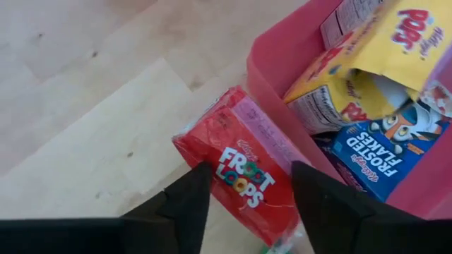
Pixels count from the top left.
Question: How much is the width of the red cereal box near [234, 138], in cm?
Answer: 4.1

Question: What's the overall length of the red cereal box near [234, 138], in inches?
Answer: 2.5

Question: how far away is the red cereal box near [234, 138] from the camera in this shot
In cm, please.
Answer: 9.9

